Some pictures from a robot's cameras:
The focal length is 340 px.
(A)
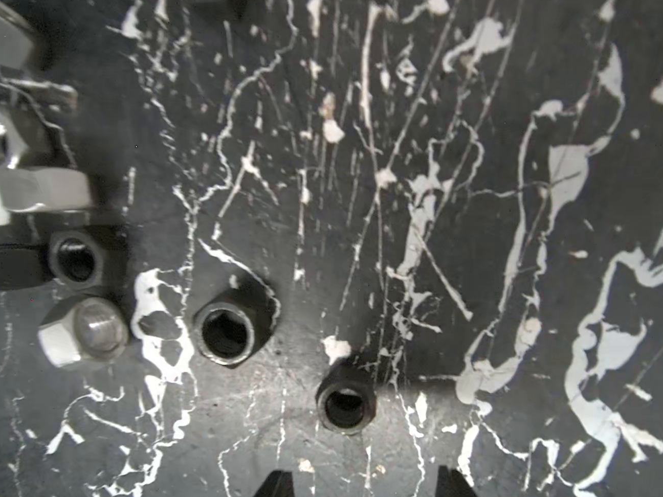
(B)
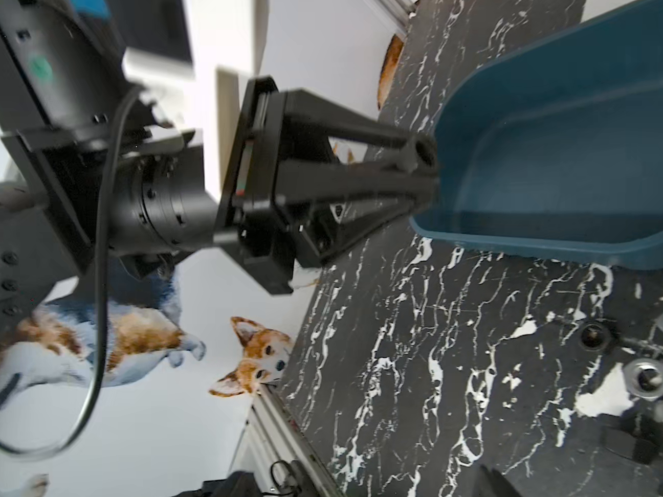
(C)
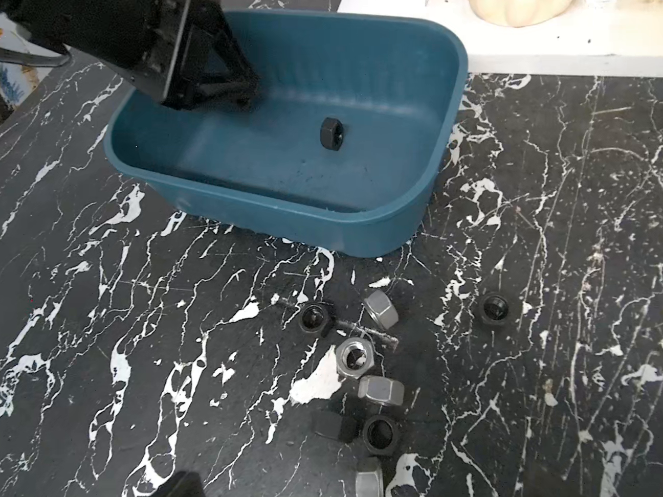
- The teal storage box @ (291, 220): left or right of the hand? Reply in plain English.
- The answer is left.
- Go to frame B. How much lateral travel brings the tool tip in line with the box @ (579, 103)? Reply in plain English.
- Should be 19.1 cm right.
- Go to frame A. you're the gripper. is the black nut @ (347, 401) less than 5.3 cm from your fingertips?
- Yep.
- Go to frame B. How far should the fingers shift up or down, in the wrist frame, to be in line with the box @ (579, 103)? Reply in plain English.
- It's 9.2 cm up.
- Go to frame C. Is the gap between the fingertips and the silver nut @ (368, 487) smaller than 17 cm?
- Yep.
